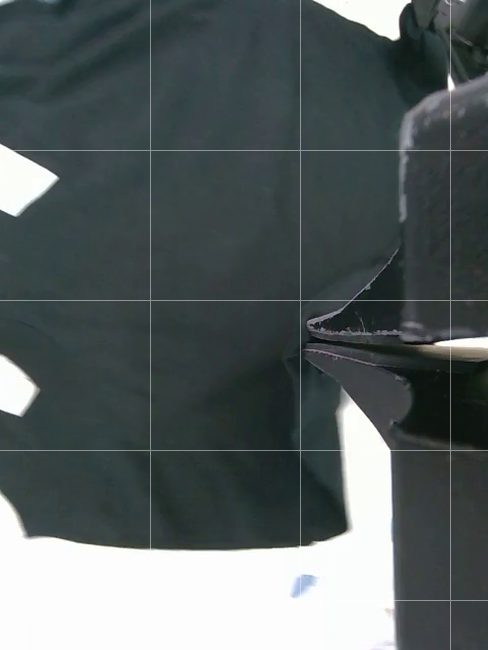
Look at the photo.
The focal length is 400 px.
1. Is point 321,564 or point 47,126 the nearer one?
point 321,564
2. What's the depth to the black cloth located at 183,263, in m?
0.306 metres
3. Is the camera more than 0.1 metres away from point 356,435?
yes
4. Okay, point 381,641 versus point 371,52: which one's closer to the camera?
point 381,641
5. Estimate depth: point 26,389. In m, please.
0.242 metres
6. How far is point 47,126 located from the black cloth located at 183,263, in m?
0.170 metres
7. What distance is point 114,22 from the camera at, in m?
0.403 metres
